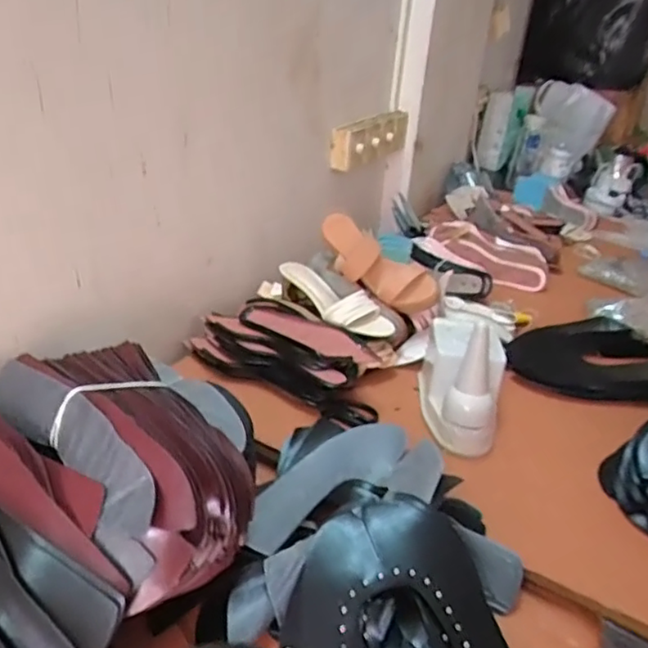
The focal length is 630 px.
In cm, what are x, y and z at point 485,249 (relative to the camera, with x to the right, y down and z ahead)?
(36.3, -16.8, 140.6)

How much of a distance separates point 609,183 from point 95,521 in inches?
88.26

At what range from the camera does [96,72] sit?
733 mm

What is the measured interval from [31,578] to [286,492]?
0.301 m

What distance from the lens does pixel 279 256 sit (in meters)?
1.240

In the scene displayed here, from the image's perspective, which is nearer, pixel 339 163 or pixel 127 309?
pixel 127 309

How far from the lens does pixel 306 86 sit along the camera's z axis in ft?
3.911

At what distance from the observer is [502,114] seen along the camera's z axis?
92.36 inches

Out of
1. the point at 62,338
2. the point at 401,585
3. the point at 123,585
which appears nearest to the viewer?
the point at 123,585

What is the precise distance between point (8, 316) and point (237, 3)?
0.576 m

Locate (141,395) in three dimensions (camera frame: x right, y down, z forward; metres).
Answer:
(-0.184, 0.072, 0.632)

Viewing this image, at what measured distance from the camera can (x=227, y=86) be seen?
972 millimetres

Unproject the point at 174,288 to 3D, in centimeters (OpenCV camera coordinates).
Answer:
(-23.3, -5.6, 97.7)

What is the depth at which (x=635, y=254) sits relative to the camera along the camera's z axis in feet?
5.625

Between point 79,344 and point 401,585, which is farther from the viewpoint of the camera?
point 79,344

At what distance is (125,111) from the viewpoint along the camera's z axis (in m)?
0.788

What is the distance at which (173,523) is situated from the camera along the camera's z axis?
519 millimetres

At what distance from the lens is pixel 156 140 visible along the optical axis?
85.7cm

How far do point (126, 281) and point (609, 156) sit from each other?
6.528 feet

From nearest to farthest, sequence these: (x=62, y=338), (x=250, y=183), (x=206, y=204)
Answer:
(x=62, y=338) < (x=206, y=204) < (x=250, y=183)

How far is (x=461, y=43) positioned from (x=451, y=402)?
4.134 ft

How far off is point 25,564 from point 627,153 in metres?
2.339

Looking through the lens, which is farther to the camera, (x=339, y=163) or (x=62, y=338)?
(x=339, y=163)
